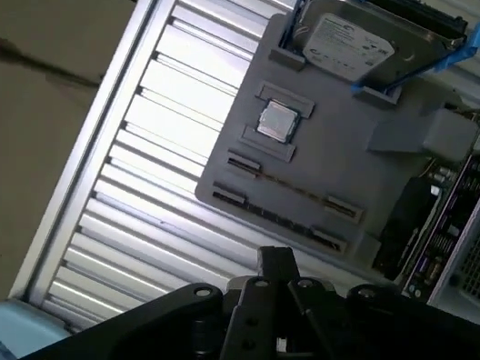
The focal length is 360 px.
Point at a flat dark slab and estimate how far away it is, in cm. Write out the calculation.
Pixel: (404, 221)
Endpoints: (379, 271), (428, 178)
Size in the image = √((428 - 379)² + (271 - 178)²) = 105 px
Real size ≈ 9.2 cm
Depth = focal length × real size / size in the image = 360 × 9.2 / 105 = 31.5 cm
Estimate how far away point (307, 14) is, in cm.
25.4
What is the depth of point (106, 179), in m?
0.373
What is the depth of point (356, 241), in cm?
36.8
